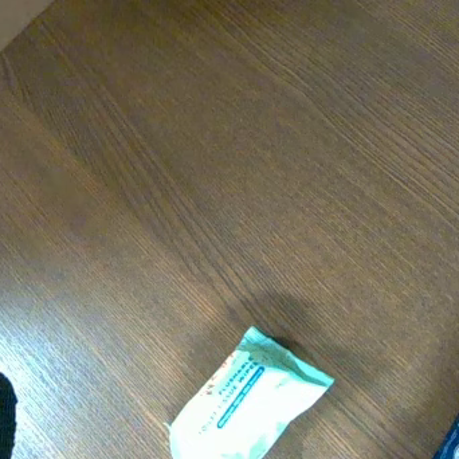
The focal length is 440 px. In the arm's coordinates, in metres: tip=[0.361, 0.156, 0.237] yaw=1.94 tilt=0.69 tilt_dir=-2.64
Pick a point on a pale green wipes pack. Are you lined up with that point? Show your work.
Pale green wipes pack: pixel (265, 387)
Where the gripper would land if lowered vertically: (290, 361)
Offset right in the picture ≈ -0.016 m
Offset up in the picture ≈ -0.016 m
Picture right, in the arm's axes = (cos(yaw), sin(yaw)) = (cos(1.94), sin(1.94)) = (-0.361, 0.933)
Picture up, in the arm's axes = (-sin(yaw), cos(yaw)) = (-0.933, -0.361)
Move = offset right * picture right + offset up * picture up = -0.016 * (-0.361, 0.933) + (-0.016) * (-0.933, -0.361) = (0.021, -0.009) m
Target = tip + move = (0.361, 0.156) + (0.021, -0.009) = (0.382, 0.147) m
Length of the move = sqrt(0.021^2 + (-0.009)^2) = 0.023 m
Lined up (within 0.02 m)? 0.023 >= 0.02, so no
